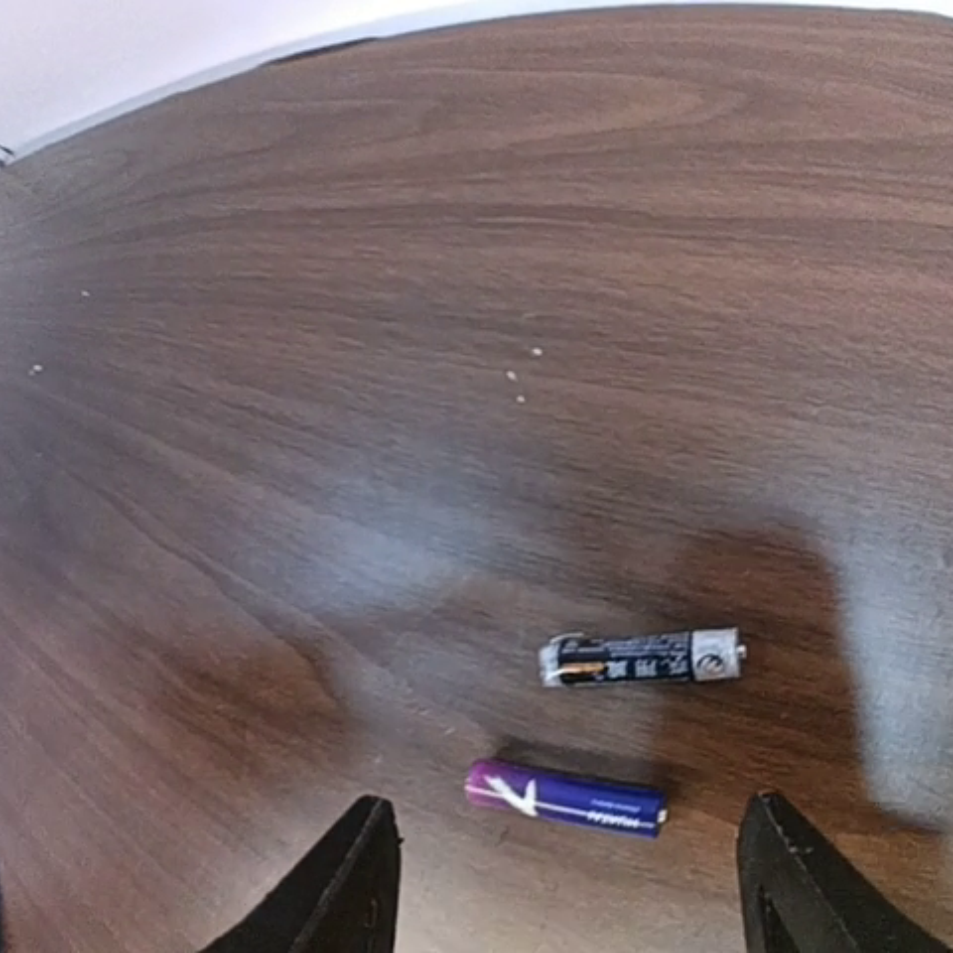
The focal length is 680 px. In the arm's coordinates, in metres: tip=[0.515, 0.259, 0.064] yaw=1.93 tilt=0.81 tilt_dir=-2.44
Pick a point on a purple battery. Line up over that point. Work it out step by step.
Purple battery: pixel (537, 793)
Spot straight below the gripper: (630, 799)
Error right in the picture ≈ -0.020 m
Error up in the picture ≈ 0.001 m
Picture right, in the arm's axes = (cos(yaw), sin(yaw)) = (cos(1.93), sin(1.93)) = (-0.352, 0.936)
Picture up, in the arm's axes = (-sin(yaw), cos(yaw)) = (-0.936, -0.352)
Move = error right · picture right + error up · picture up = -0.020 · (-0.352, 0.936) + 0.001 · (-0.936, -0.352) = (0.006, -0.019) m
New position = tip + move = (0.515, 0.259) + (0.006, -0.019) = (0.521, 0.240) m
Distance to move = √(0.006² + (-0.019)²) = 0.01992 m
Lined up before moving (within 0.02 m)? 0.01992 < 0.02, so yes
